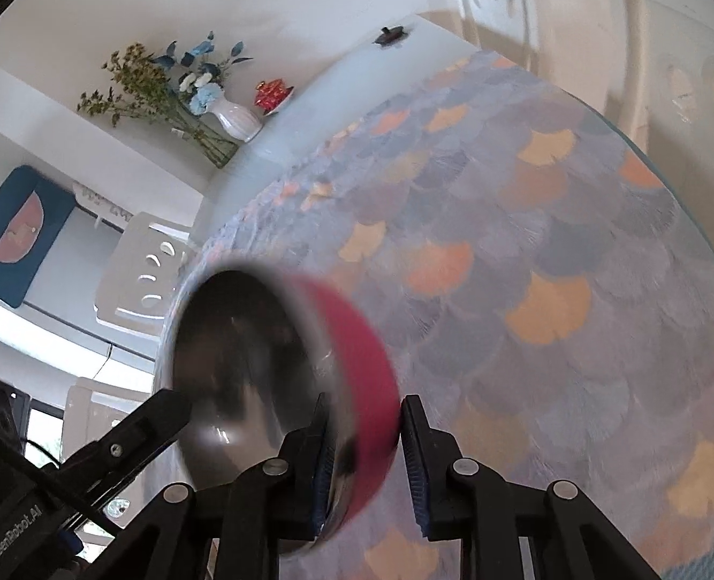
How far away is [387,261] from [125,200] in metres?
0.992

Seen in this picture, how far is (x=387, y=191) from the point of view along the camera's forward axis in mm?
324

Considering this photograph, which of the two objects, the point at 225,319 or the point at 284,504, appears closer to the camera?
the point at 284,504

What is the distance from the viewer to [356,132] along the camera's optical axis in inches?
17.37

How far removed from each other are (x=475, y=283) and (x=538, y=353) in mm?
67

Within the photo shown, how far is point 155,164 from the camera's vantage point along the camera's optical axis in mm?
777

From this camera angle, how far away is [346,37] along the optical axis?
2.321 ft

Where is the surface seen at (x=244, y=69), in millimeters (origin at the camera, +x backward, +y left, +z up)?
(-736, 311, 620)

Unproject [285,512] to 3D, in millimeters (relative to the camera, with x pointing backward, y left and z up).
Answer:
(-60, 16, -49)

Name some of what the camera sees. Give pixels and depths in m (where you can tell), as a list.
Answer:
- bench [602,315]: 0.149 m
- red outer wall [371,395]

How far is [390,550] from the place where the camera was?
0.527 ft

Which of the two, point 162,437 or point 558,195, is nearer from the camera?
point 162,437

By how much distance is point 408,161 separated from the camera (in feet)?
1.076

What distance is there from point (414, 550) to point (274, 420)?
12.0 centimetres

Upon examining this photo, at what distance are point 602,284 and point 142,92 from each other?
1072 millimetres

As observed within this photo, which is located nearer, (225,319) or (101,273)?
(225,319)

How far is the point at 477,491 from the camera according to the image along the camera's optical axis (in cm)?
6.0

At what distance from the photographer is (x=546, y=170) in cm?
21.3
